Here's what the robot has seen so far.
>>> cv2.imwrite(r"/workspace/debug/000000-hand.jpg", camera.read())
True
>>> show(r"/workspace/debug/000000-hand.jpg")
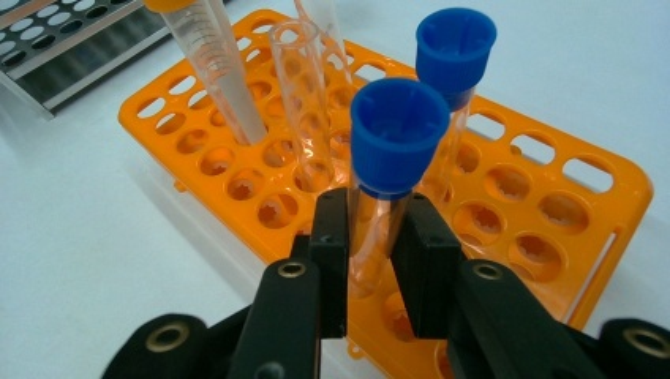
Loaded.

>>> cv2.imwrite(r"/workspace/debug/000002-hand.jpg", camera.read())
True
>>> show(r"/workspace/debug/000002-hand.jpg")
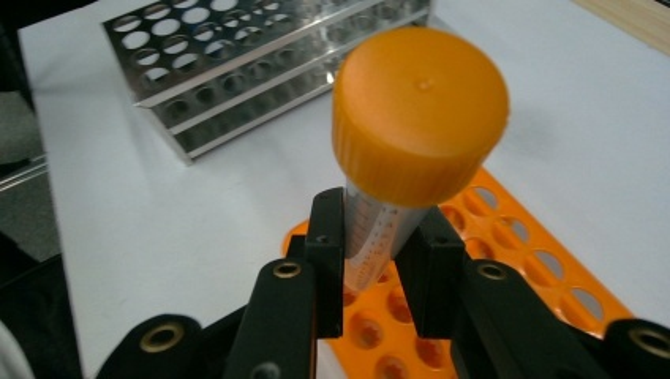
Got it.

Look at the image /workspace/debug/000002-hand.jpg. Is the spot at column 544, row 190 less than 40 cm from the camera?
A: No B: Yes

B

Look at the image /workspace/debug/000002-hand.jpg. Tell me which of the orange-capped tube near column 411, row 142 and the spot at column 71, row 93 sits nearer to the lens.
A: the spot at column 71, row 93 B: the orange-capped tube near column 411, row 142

B

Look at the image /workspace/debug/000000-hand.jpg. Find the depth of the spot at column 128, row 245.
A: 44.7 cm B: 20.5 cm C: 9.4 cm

B

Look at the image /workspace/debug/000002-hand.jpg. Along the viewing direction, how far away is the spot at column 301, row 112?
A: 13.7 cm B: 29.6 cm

B

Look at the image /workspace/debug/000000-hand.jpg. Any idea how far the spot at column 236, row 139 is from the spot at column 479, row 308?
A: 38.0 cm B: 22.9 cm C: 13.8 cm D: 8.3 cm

C

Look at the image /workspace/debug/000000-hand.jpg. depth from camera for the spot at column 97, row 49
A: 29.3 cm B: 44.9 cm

A

